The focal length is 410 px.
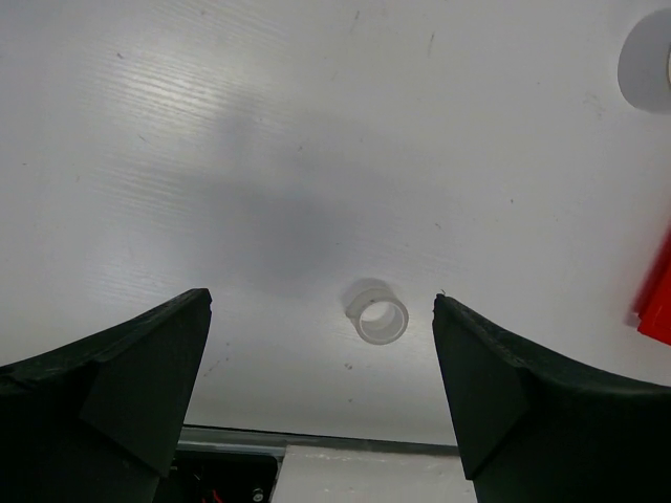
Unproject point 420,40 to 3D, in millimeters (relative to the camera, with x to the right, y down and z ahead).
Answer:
(68, -171, 326)

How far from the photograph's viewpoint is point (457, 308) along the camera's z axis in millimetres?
124

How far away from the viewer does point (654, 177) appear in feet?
1.371

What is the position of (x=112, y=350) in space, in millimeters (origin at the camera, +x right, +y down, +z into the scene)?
(-48, 21, 89)

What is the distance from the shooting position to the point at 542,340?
45.0 centimetres

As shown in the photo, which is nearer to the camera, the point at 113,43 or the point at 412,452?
the point at 113,43

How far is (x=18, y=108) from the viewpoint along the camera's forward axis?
27.9 cm

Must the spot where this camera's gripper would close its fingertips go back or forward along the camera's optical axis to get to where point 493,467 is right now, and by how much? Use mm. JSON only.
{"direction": "back", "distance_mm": 57}

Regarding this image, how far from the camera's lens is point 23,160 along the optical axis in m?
0.290

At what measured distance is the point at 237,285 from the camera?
0.353 meters

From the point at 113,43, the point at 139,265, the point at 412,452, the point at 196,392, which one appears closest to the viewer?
the point at 113,43

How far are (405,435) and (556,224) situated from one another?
272 millimetres

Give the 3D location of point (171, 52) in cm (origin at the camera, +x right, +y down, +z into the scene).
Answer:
(-11.7, -14.4, 29.0)

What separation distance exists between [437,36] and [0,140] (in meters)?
0.332

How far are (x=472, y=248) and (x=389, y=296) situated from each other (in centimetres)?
9.3

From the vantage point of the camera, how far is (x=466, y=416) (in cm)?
11.1

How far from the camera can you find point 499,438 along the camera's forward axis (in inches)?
3.51

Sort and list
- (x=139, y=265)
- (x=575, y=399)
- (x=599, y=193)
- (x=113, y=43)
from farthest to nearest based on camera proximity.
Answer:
1. (x=599, y=193)
2. (x=139, y=265)
3. (x=113, y=43)
4. (x=575, y=399)

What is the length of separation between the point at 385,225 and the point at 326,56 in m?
0.146

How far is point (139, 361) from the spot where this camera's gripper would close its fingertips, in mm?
67

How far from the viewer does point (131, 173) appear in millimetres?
308

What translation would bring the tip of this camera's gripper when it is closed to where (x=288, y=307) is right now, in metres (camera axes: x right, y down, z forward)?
(-0.036, 0.030, 0.221)

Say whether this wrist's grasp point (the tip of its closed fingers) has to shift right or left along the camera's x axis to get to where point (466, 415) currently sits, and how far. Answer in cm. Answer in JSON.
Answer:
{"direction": "right", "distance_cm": 4.1}

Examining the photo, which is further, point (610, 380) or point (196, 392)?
point (196, 392)

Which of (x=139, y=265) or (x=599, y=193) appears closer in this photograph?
(x=139, y=265)

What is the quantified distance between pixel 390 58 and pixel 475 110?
88mm

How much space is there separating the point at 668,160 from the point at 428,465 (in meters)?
0.411
